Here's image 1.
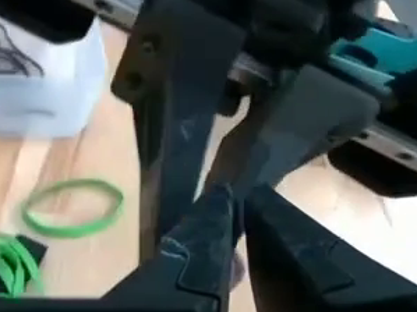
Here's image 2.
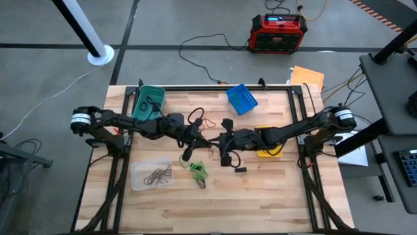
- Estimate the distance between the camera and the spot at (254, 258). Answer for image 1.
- around 95 mm
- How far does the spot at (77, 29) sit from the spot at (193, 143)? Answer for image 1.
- around 77 mm
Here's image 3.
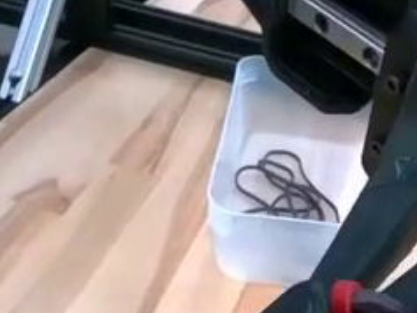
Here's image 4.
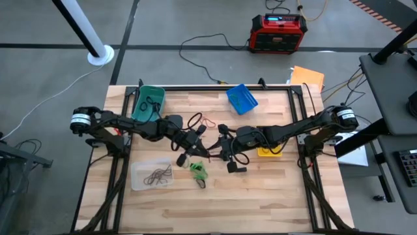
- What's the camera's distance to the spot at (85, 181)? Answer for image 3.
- around 444 mm
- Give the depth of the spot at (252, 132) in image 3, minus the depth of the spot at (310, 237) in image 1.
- 413 mm
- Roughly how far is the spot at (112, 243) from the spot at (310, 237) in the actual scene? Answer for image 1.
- around 247 mm
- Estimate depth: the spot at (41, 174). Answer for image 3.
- around 448 mm
